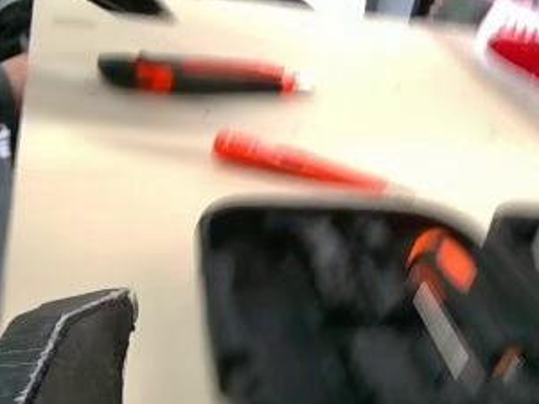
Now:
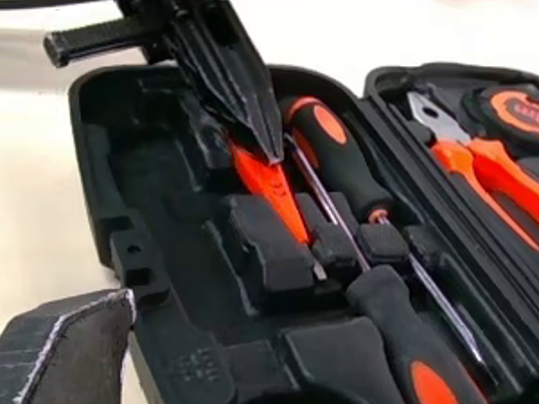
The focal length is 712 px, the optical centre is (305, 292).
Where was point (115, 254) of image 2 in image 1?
[236, 389]
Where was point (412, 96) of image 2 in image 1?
out of view
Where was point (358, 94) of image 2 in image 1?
[481, 231]
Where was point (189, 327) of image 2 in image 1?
out of view
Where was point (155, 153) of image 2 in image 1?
[277, 284]
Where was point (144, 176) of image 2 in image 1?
[266, 307]
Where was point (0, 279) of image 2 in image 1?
out of view
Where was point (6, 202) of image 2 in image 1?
hidden
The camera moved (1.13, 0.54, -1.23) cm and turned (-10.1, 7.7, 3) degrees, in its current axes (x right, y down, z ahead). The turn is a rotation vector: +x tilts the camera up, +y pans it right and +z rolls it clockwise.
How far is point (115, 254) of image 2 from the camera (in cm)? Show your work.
In image 1: (236, 389)
Lens distortion: small
Without the rotation = (236, 389) rotated by (10.1, -7.7, -3) degrees = (140, 270)
Shift in x = 140 - 115 = 25 px
Pixels from centre = 140 - 305 = -165 px
Depth = (focal length * move right - pixels from centre * move ahead) / shift = (712 * 1.13 - (-165) * (-1.23)) / 25 = (804.56 - 202.95) / 25 = 601.61 / 25 = 24.1 cm
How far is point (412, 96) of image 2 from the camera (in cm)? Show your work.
In image 1: out of view, so can't triangulate
Estimated depth ~ 37.9 cm
